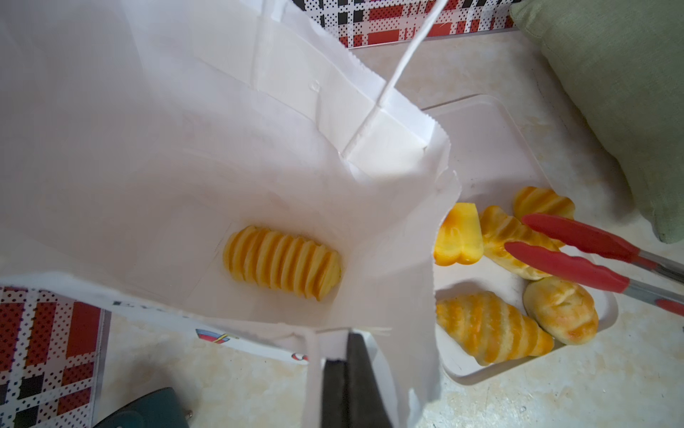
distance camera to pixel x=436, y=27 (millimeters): 512
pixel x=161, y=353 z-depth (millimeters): 320
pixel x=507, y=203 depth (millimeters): 387
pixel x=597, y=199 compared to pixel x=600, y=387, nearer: pixel x=600, y=387
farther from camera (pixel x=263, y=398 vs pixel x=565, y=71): pixel x=565, y=71
